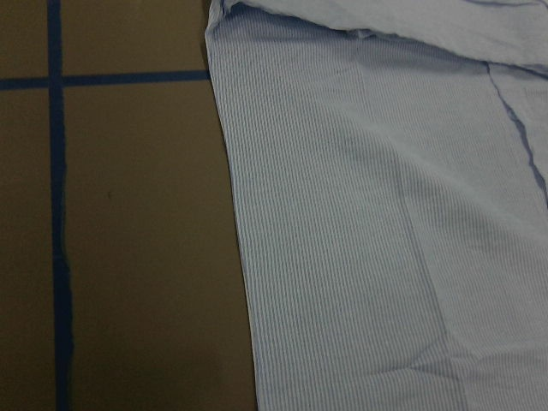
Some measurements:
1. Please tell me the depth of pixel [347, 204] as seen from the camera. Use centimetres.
27.3 cm.
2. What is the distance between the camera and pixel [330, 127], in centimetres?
28.9 cm.
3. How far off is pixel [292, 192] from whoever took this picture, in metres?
0.269 m.
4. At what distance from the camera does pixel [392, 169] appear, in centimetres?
28.4 cm.
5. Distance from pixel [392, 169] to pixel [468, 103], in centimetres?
10.2 cm.
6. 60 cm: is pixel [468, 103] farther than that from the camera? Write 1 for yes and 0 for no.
0
